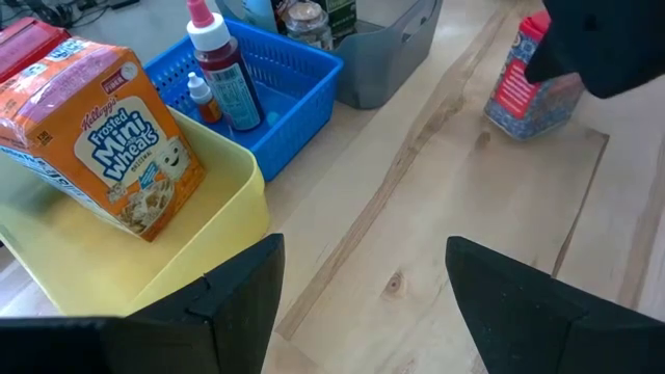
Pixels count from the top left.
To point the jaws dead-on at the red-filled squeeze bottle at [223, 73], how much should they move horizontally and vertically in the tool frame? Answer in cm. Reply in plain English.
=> The sideways and vertical offset from the gripper's axis to the red-filled squeeze bottle at [223, 73] is 9.6cm left and 5.2cm up.
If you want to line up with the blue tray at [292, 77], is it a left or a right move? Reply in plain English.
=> From the hand's current position, the blue tray at [292, 77] is to the left.
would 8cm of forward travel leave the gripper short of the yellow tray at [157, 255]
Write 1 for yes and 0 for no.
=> 1
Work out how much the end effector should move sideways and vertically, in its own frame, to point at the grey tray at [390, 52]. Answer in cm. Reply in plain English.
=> To line the gripper up with the grey tray at [390, 52] in its own frame, it should move 3.3cm right and 6.7cm up.
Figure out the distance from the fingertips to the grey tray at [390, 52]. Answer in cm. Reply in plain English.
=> The grey tray at [390, 52] lies roughly 20.6cm from the fingertips.
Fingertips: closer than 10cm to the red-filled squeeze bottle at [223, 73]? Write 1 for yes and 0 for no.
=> 0
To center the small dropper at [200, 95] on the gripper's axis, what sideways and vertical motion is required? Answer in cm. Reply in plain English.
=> The in-plane displacement from the gripper axis to the small dropper at [200, 95] amounts to 12.9cm left and 3.3cm up.
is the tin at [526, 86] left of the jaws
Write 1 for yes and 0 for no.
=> 0
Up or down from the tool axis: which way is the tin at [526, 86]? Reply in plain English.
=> For pointing at the tin at [526, 86], the required vertical shift in the end effector's frame is up.
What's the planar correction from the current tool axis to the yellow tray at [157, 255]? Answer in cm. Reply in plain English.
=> To line the gripper up with the yellow tray at [157, 255] in its own frame, it should move 14.3cm left and 7.5cm down.
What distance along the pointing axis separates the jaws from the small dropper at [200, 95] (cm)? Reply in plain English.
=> Moving straight along its axis, the tool tip reaches the level of the small dropper at [200, 95] after 20.6cm.
